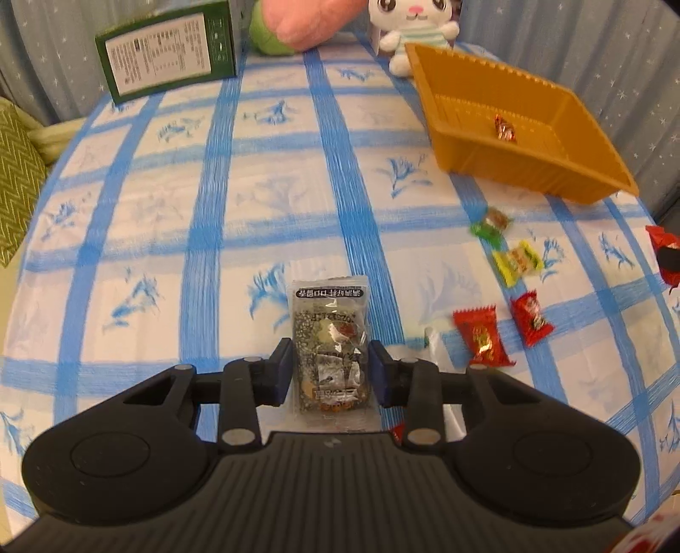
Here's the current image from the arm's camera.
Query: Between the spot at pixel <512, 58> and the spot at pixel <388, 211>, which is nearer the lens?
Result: the spot at pixel <388, 211>
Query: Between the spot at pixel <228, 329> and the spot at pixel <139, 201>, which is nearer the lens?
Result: the spot at pixel <228, 329>
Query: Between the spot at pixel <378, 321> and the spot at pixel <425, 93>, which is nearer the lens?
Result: the spot at pixel <378, 321>
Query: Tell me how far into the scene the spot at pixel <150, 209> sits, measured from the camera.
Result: 24.8 cm
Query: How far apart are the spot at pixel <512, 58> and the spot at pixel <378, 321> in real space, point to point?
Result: 78.5 cm
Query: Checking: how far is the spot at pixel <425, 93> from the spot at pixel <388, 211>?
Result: 11.7 cm
